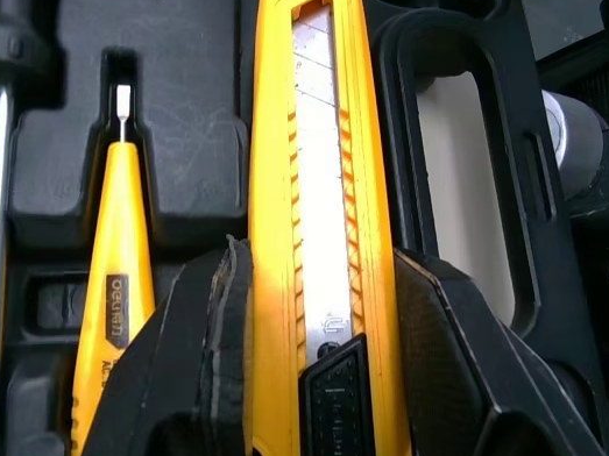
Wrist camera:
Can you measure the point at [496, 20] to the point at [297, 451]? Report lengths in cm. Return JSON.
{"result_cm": 14.0}
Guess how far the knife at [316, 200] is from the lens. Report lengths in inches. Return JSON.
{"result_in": 3.9}
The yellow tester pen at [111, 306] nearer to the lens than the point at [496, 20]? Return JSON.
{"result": true}
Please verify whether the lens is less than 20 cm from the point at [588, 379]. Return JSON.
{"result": true}
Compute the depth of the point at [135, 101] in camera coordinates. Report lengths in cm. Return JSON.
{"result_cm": 11.4}
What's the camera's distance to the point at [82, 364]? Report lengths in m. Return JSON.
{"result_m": 0.093}
